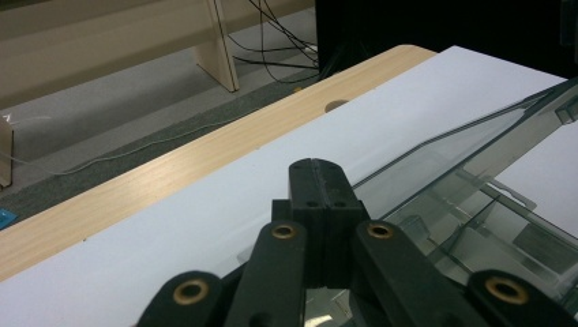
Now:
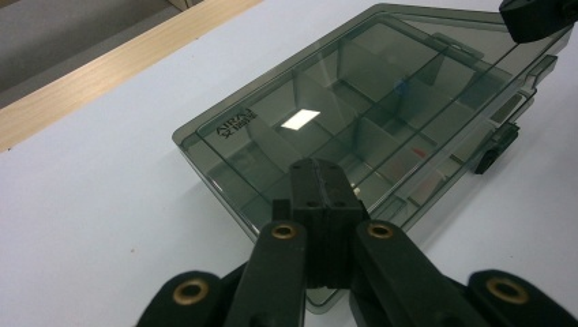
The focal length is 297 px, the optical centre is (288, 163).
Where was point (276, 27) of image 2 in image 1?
[330, 145]
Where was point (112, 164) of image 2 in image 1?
[173, 269]
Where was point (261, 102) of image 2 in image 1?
hidden
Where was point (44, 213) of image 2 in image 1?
[105, 315]
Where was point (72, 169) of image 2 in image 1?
[137, 270]
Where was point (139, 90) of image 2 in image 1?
[204, 194]
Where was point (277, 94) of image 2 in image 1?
hidden
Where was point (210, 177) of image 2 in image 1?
hidden
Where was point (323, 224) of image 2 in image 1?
on the gripper
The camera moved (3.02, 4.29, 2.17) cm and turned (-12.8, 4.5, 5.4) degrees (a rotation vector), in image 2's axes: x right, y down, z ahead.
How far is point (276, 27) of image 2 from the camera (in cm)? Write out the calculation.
In image 1: (330, 145)
Lens distortion: small
With the camera's turn undone = (330, 145) rotated by (12.8, -4.5, -5.4) degrees = (302, 74)
Shift in y = 74 − 27 = 47 px
Pixels from centre = 74 − 163 = -89 px
Depth = (focal length × move down − pixels from centre × move ahead) / shift = (297 × 4.29 − (-89) × 2.17) / 47 = (1274.13 − (-193.13)) / 47 = 1467.26 / 47 = 31.2 cm
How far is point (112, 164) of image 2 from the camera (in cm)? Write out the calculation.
In image 1: (173, 269)
Lens distortion: small
With the camera's turn undone = (173, 269) rotated by (12.8, -4.5, -5.4) degrees = (160, 212)
Shift in x = 160 − 112 = 48 px
Pixels from centre = 160 − 288 = -128 px
Depth = (focal length × move right − pixels from centre × move ahead) / shift = (297 × 3.02 − (-128) × 2.17) / 48 = (896.94 − (-277.76)) / 48 = 1174.7 / 48 = 24.5 cm
